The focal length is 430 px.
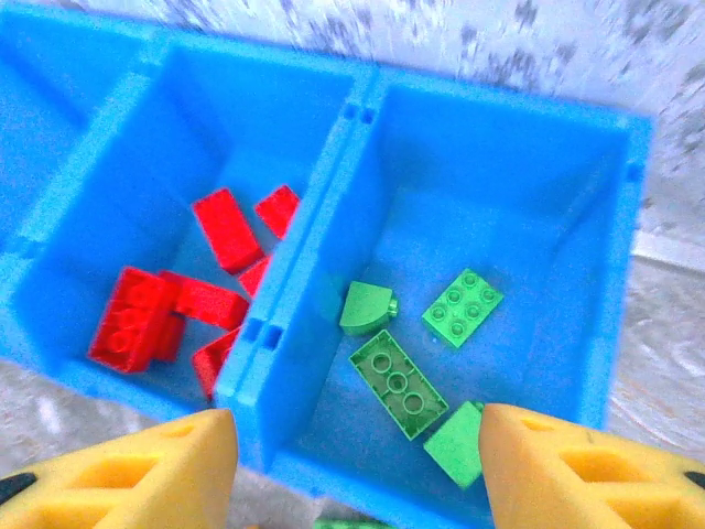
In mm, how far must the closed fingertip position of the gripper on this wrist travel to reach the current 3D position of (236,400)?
118

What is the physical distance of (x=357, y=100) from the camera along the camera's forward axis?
0.249 m

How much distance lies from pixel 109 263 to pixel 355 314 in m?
0.169

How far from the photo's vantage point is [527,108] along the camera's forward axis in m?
0.233

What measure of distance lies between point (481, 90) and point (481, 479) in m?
0.230

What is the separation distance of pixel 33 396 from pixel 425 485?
0.978 feet

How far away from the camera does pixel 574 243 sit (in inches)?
10.30

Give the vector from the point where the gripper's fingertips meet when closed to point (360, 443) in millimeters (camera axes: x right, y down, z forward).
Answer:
(3, 82, 189)

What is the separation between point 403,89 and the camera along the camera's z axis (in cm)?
25.0

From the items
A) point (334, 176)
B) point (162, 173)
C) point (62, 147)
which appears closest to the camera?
point (334, 176)

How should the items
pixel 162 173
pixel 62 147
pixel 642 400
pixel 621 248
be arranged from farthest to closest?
pixel 62 147 → pixel 162 173 → pixel 642 400 → pixel 621 248

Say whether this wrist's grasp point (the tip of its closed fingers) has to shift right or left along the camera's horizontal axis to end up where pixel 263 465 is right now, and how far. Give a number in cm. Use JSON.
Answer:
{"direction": "left", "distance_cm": 4.9}

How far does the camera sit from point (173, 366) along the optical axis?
0.317m

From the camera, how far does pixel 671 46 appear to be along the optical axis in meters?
0.208

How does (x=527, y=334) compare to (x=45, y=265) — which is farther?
(x=527, y=334)

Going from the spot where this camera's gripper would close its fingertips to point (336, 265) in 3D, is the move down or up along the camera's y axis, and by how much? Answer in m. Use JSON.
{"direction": "up", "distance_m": 0.035}

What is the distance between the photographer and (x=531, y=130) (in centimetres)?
24.4

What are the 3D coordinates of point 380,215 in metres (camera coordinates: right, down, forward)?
(0.020, -0.037, 0.319)

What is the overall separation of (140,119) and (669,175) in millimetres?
348

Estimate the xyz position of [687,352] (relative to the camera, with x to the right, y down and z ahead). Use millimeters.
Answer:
(222, 58, 283)

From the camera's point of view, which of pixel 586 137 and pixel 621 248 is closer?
pixel 621 248

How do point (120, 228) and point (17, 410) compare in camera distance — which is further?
point (17, 410)

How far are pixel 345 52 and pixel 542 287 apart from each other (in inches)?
8.34

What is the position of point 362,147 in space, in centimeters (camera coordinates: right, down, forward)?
(0.5, -6.5, 23.8)

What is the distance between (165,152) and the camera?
1.013 ft

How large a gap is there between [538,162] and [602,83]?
0.053 meters

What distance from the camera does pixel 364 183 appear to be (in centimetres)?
25.7
